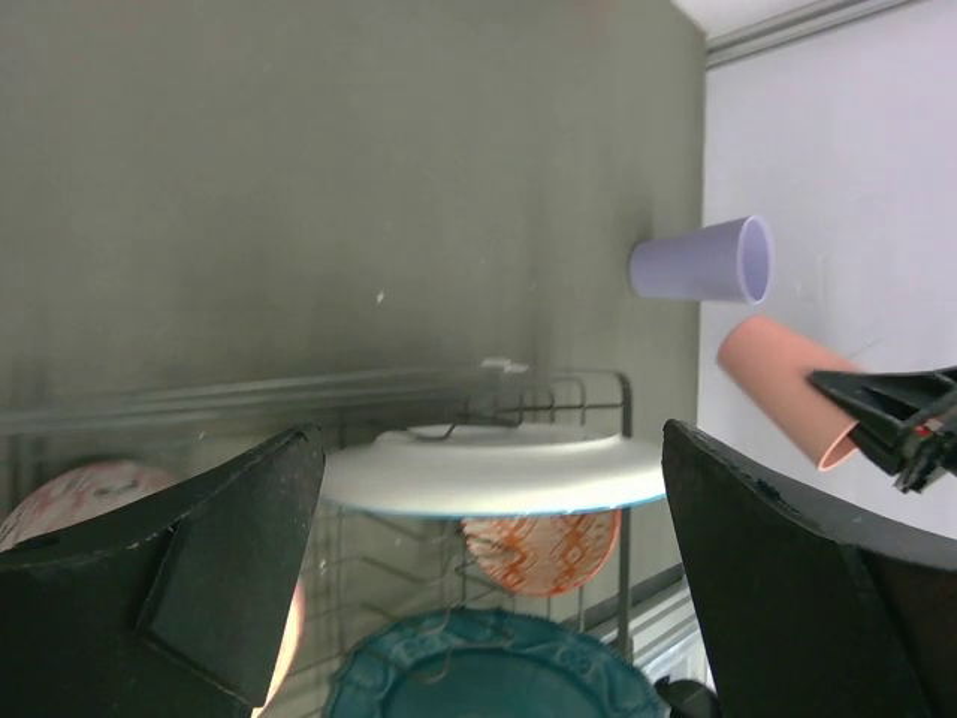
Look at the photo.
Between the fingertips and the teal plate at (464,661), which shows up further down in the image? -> the teal plate at (464,661)
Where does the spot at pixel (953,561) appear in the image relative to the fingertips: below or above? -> below
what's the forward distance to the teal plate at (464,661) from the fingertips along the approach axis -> 0.017 metres
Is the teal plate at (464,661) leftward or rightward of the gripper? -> left
